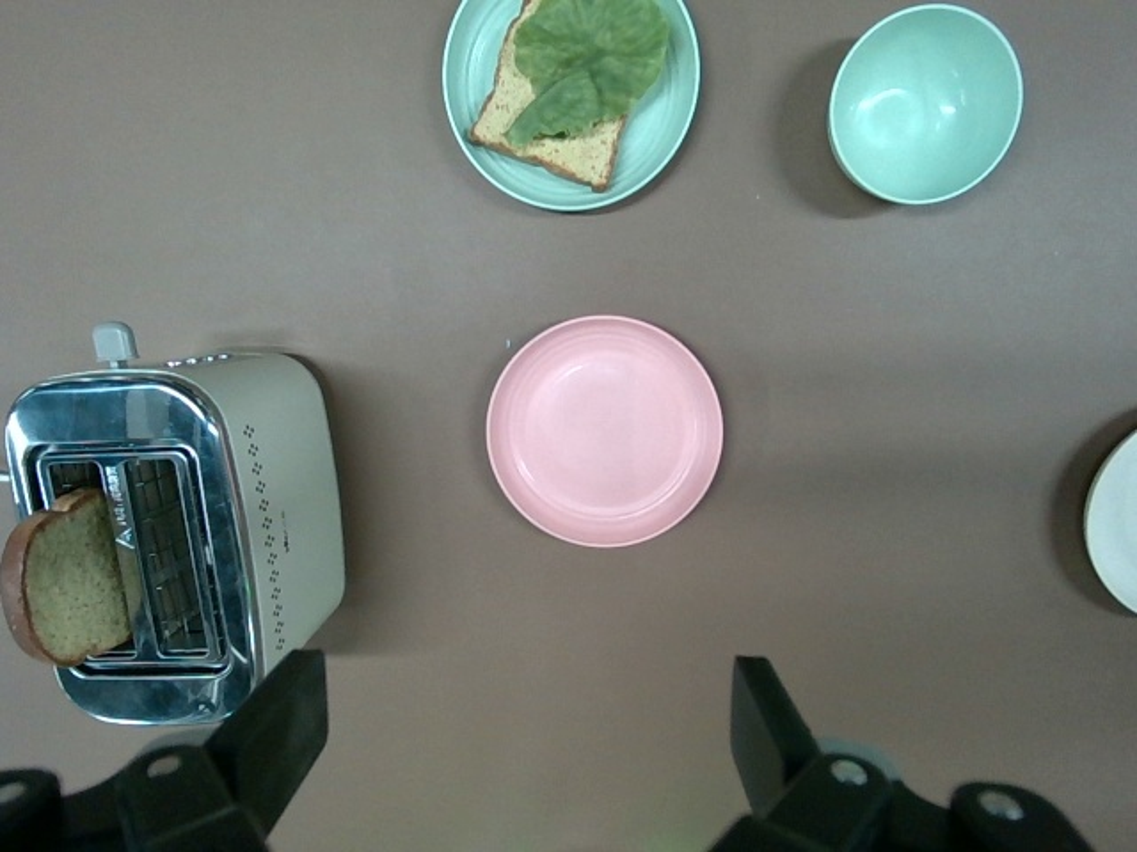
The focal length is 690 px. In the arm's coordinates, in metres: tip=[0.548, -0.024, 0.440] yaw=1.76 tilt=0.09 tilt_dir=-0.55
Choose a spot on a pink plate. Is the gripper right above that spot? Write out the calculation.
Pink plate: pixel (606, 416)
Going straight down, the gripper lands at: (592, 427)
Error right in the picture ≈ 0.012 m
Error up in the picture ≈ 0.010 m
Picture right, in the arm's axes = (cos(yaw), sin(yaw)) = (cos(1.76), sin(1.76)) = (-0.188, 0.982)
Picture up, in the arm's axes = (-sin(yaw), cos(yaw)) = (-0.982, -0.188)
Move = error right × picture right + error up × picture up = 0.012 × (-0.188, 0.982) + 0.010 × (-0.982, -0.188) = (-0.012, 0.010) m
Goal = tip + move = (0.548, -0.024) + (-0.012, 0.010) = (0.536, -0.014) m
Length of the move = √((-0.012)² + 0.010²) = 0.016 m
Lined up (within 0.02 m)? 0.016 < 0.02, so yes
